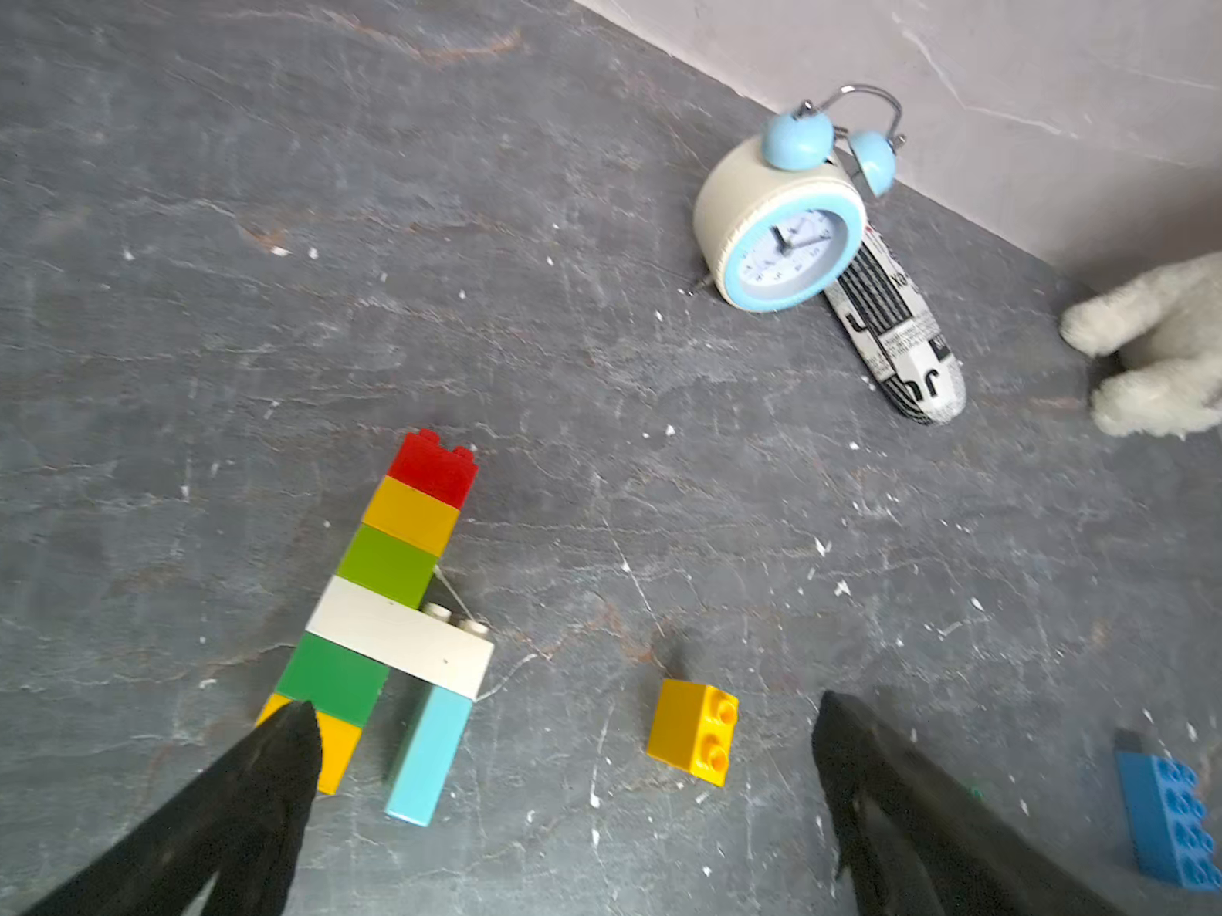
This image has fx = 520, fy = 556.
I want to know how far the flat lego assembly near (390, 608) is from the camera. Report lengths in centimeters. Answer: Approximately 18.9 cm.
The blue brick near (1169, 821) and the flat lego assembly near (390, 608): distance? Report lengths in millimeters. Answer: Just about 460 mm.
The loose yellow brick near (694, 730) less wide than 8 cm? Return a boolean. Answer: true
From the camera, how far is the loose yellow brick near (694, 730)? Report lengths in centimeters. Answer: The depth is 20.9 cm.
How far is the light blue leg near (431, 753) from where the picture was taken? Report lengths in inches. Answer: About 7.0 in from the camera.
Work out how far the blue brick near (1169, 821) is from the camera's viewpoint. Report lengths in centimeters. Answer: It's 30.5 cm away.
